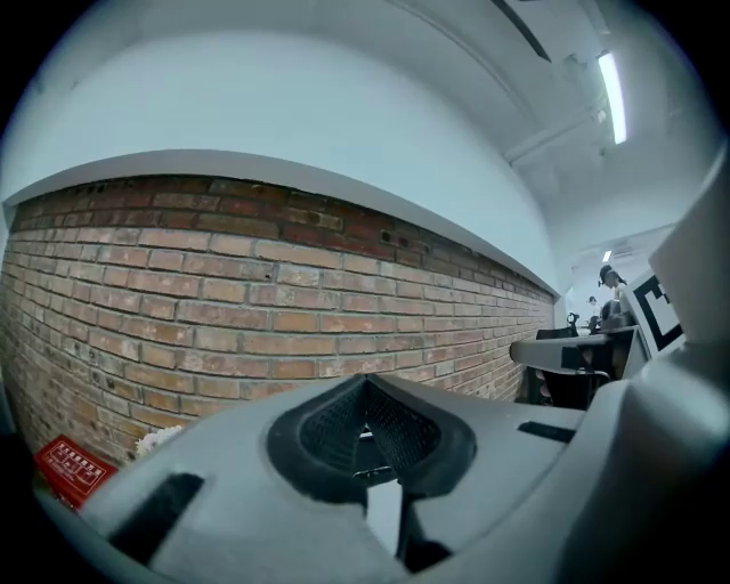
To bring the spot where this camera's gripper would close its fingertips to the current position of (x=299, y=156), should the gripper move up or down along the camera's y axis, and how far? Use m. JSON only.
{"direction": "up", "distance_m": 0.361}

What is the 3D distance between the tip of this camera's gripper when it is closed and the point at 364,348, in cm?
38.6

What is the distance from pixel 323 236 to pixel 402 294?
31.0 centimetres

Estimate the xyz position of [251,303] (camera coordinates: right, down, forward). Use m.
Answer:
(-0.275, 0.032, 0.372)

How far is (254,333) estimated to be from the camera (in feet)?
1.201

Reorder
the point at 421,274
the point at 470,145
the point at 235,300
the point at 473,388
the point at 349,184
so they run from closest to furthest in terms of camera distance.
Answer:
the point at 235,300 < the point at 349,184 < the point at 421,274 < the point at 473,388 < the point at 470,145

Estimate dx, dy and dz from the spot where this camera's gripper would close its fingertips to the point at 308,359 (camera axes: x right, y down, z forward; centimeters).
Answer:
(-15.3, 12.3, 30.0)

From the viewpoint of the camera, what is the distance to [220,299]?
0.339 m

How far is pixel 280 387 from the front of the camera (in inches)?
14.47

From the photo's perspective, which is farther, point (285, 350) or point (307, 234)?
point (307, 234)

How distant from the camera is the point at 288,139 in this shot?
313mm

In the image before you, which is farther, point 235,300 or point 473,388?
point 473,388

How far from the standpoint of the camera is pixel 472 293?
2.487ft

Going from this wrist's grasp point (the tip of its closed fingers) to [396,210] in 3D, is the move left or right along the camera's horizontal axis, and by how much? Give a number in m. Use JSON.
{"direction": "right", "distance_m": 0.088}

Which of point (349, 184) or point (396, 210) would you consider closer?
point (349, 184)

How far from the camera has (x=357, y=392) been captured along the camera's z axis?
0.317 ft

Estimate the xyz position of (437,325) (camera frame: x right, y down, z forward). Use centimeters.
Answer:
(27.4, 13.2, 62.0)

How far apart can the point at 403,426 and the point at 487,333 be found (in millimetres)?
970

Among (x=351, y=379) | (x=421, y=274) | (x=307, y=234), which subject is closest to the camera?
(x=351, y=379)

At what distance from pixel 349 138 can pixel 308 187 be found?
188 mm

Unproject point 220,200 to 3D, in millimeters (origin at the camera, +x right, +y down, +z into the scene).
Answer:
(-396, -249, 357)

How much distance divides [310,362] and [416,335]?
35.6 cm

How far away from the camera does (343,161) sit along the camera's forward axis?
37.1 cm

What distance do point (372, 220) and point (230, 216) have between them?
42.6 cm

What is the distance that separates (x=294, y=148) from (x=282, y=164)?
5.1 cm

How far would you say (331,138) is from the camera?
0.365m

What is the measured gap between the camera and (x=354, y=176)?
0.377m
